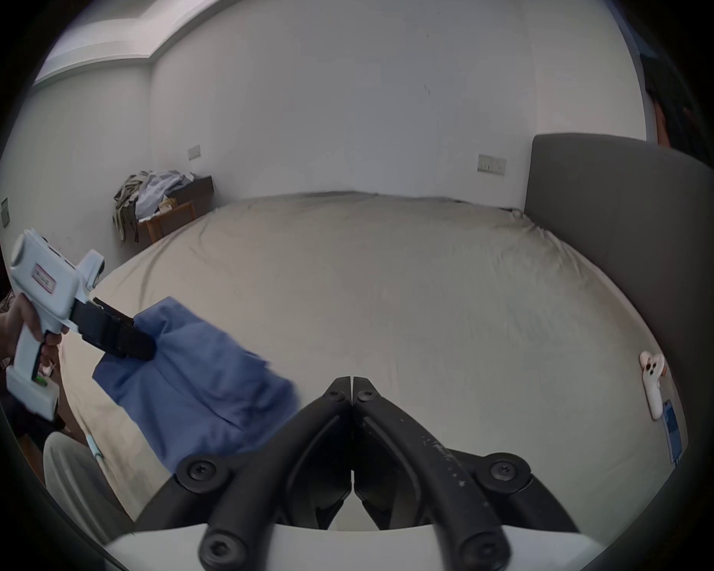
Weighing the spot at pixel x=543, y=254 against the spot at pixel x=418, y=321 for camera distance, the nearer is the spot at pixel x=418, y=321.
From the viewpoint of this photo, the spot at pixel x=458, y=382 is 24cm away.
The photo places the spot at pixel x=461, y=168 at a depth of 103cm.
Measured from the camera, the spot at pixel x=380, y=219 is 79cm away.
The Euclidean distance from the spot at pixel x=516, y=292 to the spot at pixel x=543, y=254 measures 33cm.
